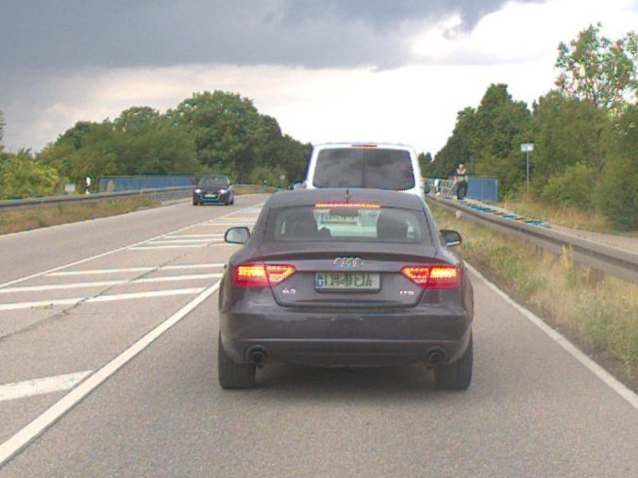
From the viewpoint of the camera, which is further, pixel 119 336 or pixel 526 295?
pixel 526 295

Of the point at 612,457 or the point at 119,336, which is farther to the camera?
the point at 119,336

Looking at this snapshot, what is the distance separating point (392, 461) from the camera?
326 inches

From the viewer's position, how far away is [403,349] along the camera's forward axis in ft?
33.4

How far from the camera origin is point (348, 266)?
10.2m

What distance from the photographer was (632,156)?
138 feet

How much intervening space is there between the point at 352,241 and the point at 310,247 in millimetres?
288

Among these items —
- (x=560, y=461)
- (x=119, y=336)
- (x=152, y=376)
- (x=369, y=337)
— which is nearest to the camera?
(x=560, y=461)

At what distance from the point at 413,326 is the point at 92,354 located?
4.13 meters

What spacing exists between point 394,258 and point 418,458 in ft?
7.04

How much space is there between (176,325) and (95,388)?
4.61m

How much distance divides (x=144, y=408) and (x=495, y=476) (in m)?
3.03

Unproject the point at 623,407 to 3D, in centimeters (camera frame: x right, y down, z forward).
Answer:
(203, 107, 1007)

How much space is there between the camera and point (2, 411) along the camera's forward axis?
10.00m

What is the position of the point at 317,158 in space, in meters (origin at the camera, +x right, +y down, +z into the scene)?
(-0.01, -1.09, 21.70)

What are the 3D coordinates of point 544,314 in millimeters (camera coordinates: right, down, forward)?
(2499, 799, 16819)

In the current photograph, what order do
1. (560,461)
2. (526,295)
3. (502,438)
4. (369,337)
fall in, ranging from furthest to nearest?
(526,295) > (369,337) > (502,438) > (560,461)

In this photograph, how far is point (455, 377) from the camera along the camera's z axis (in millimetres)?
10825

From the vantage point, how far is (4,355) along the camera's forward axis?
42.7 feet

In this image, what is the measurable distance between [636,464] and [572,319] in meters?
7.37

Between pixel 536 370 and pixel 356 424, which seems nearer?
pixel 356 424

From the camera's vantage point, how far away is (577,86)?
1962 inches

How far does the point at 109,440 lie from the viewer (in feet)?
29.3
